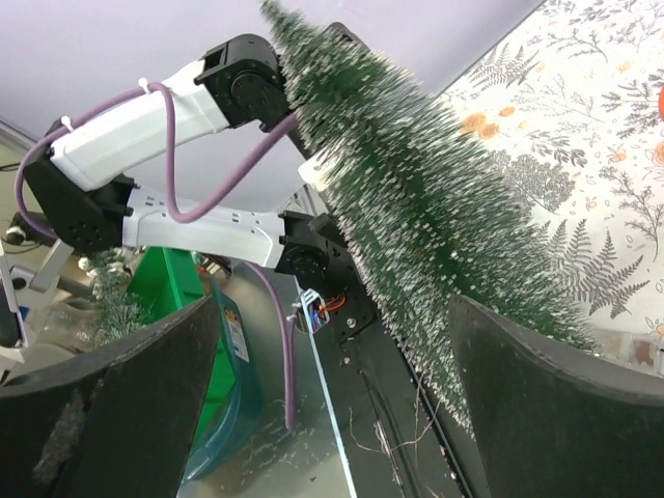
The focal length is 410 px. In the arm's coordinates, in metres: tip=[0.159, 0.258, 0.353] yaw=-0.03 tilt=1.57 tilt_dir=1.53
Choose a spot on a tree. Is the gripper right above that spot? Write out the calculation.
Tree: at (434, 228)
Where the gripper would land: (576, 470)
Gap right in the image ≈ 0.023 m, ignoring height (the point only appears left of the landing spot because of the viewpoint)
Gap up in the image ≈ 0.073 m
Image right, in the arm's axes = (cos(yaw), sin(yaw)) = (cos(-0.03), sin(-0.03)) = (1.000, -0.030)
Image up, in the arm's axes = (-sin(yaw), cos(yaw)) = (0.030, 1.000)
Move = gap right × image right + gap up × image up = 0.023 × (1.000, -0.030) + 0.073 × (0.030, 1.000) = (0.025, 0.072) m
New position = tip + move = (0.159, 0.258) + (0.025, 0.072) = (0.184, 0.330) m
Length of the move = √(0.025² + 0.072²) = 0.076 m
Lined up (within 0.02 m)? 0.076 ≥ 0.02, so no
